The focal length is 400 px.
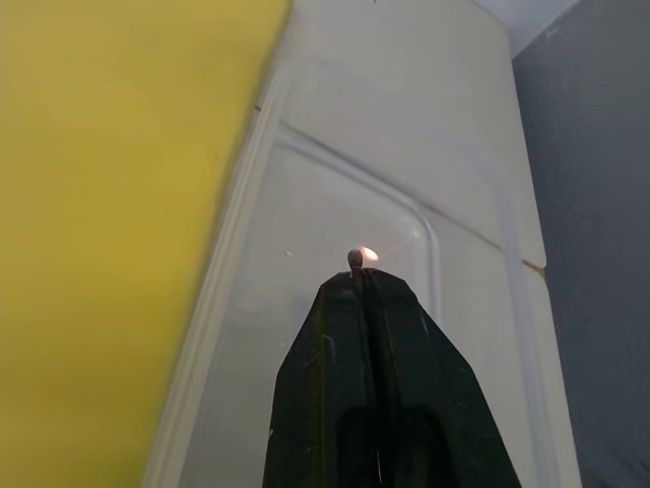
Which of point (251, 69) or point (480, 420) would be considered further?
point (251, 69)

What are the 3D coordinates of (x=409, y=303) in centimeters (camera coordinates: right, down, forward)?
(1.6, 1.2, 7.5)

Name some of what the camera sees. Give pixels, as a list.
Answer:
- pale tray (262, 315)
- match (353, 259)

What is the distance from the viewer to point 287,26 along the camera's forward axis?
23.5 centimetres

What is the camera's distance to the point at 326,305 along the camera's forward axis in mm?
77

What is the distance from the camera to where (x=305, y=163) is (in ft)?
0.636

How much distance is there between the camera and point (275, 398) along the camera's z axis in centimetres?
6.3

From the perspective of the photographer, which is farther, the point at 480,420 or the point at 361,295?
the point at 361,295

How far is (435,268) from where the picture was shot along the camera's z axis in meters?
0.214

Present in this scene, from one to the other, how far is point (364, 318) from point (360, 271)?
0.019 metres

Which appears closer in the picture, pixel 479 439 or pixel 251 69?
pixel 479 439

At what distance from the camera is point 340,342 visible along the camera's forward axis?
2.65 inches

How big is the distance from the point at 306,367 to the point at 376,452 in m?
0.018

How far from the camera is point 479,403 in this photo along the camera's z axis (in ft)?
0.200

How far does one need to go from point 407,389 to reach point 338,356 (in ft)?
0.040

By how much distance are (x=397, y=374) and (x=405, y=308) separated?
16mm

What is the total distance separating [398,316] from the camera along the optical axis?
2.81 inches

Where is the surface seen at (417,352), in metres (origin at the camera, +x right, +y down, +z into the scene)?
(0.015, 0.018, 0.064)
